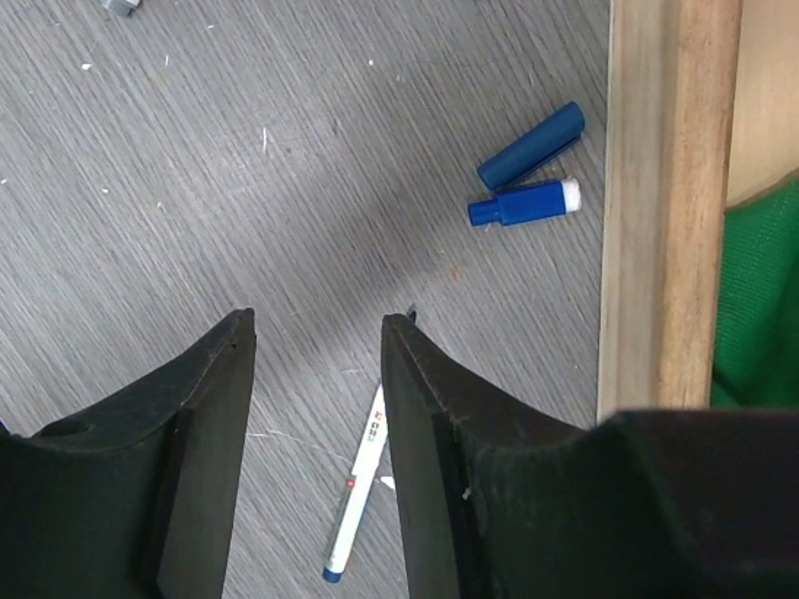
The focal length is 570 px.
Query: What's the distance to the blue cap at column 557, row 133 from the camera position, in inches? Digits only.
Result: 8.2
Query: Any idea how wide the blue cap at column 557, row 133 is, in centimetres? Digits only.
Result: 1.3
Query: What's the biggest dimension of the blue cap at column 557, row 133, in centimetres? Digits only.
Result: 4.2
